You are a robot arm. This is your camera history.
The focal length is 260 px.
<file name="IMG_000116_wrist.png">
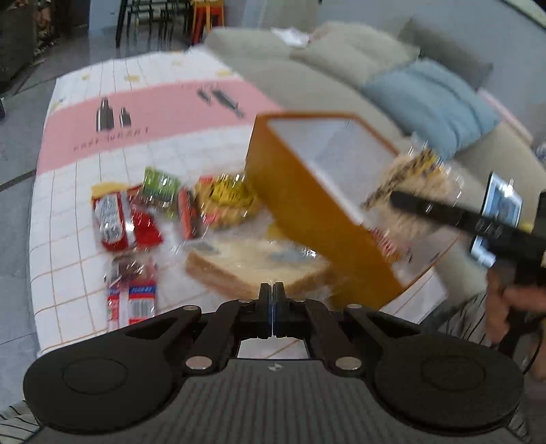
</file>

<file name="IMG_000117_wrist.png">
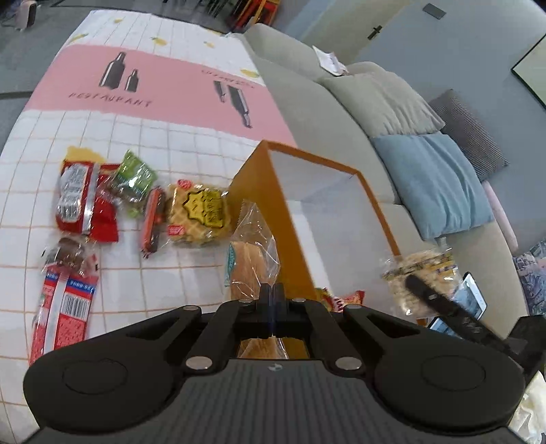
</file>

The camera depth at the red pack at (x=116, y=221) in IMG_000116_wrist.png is 268 millimetres.
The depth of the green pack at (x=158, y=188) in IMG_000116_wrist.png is 310 millimetres.
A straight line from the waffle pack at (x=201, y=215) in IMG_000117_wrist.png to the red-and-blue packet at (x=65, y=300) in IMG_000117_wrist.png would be 189 millimetres long.
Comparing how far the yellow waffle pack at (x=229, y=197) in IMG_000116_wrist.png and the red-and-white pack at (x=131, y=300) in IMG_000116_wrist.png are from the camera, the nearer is the red-and-white pack.
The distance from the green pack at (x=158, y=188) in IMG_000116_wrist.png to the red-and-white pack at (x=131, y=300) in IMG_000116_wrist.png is 149 millimetres.
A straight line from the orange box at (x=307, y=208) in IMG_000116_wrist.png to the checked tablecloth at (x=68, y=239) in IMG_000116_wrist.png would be 316 millimetres long.
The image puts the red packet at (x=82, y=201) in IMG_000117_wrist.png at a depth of 218 millimetres.
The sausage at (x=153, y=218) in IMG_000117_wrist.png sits 268 millimetres from the camera.
